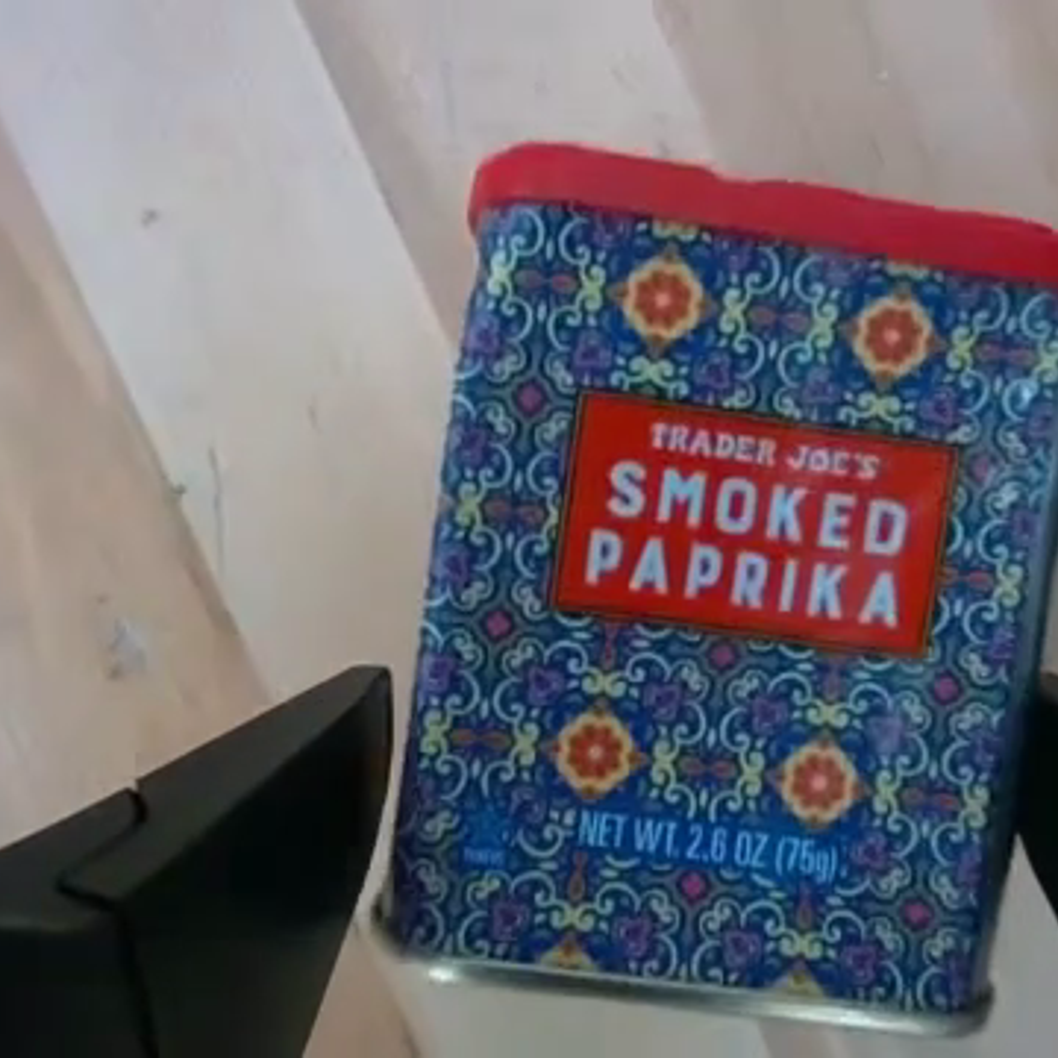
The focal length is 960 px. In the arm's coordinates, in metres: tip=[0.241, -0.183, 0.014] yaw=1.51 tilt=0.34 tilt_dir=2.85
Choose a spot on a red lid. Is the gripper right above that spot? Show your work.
Red lid: at (786, 210)
Where the gripper would land: (701, 704)
Gap right in the picture: about 0.004 m
Gap up in the picture: about 0.049 m
Picture right, in the arm's axes = (cos(yaw), sin(yaw)) = (cos(1.51), sin(1.51)) = (0.061, 0.998)
Picture up, in the arm's axes = (-sin(yaw), cos(yaw)) = (-0.998, 0.061)
Move = gap right * picture right + gap up * picture up = 0.004 * (0.061, 0.998) + 0.049 * (-0.998, 0.061) = (-0.049, 0.007) m
New position = tip + move = (0.241, -0.183) + (-0.049, 0.007) = (0.192, -0.176) m
Length of the move = sqrt((-0.049)^2 + 0.007^2) = 0.049 m
Lined up (within 0.02 m)? 0.049 >= 0.02, so no
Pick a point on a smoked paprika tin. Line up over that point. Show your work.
Smoked paprika tin: at (765, 409)
Where the gripper would land: (701, 704)
Gap right in the picture: about 0.002 m
Gap up in the picture: about 0.031 m
Picture right, in the arm's axes = (cos(yaw), sin(yaw)) = (cos(1.51), sin(1.51)) = (0.061, 0.998)
Picture up, in the arm's axes = (-sin(yaw), cos(yaw)) = (-0.998, 0.061)
Move = gap right * picture right + gap up * picture up = 0.002 * (0.061, 0.998) + 0.031 * (-0.998, 0.061) = (-0.031, 0.004) m
New position = tip + move = (0.241, -0.183) + (-0.031, 0.004) = (0.210, -0.179) m
Length of the move = sqrt((-0.031)^2 + 0.004^2) = 0.031 m
Lined up to begin with (within 0.02 m)? 0.031 >= 0.02, so no
